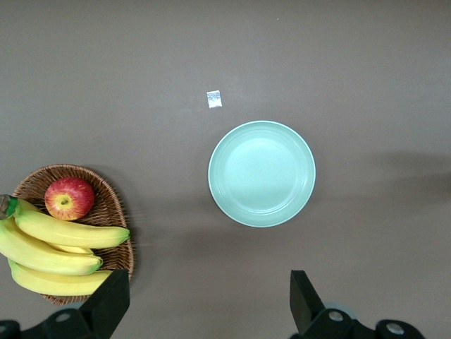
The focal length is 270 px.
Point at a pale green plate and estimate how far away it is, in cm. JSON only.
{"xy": [262, 174], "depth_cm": 51.9}
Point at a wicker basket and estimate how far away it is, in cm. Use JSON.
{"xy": [107, 211], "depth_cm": 51.0}
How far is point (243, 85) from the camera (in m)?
0.50
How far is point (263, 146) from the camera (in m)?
0.51
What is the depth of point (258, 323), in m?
0.56
